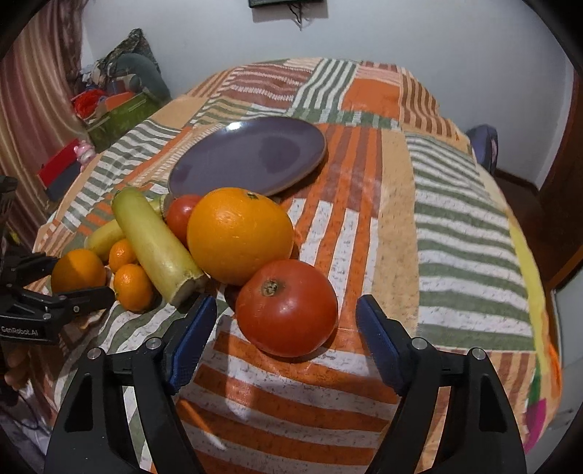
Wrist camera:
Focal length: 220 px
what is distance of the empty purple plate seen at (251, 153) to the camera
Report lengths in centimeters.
27.0 cm.
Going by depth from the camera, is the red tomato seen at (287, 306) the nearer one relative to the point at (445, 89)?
Yes.
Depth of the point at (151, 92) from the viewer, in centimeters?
109.5 cm.
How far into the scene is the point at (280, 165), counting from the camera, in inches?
9.5 in.
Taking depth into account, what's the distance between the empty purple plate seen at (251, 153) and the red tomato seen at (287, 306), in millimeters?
230 mm.
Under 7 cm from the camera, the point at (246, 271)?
No.
